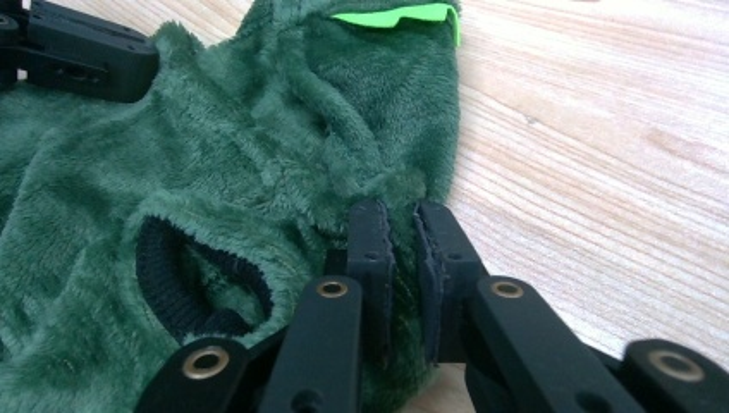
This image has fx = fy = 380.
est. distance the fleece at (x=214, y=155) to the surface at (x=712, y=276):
140 millimeters
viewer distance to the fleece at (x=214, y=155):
105 millimeters
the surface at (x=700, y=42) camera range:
129 millimeters
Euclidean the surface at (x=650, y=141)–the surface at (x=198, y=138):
141 millimeters
